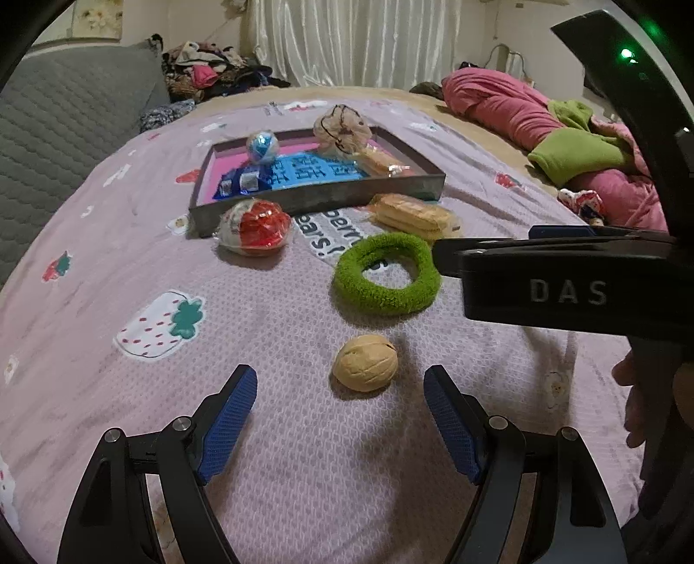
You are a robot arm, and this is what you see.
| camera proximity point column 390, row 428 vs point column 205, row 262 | Point column 390, row 428 |
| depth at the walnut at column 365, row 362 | 13.4cm |
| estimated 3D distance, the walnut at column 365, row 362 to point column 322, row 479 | 6.5cm |
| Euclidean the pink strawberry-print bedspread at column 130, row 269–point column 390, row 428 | 26.7cm |
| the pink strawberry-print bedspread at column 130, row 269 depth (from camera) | 20.5cm |
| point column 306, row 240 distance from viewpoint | 24.5cm |
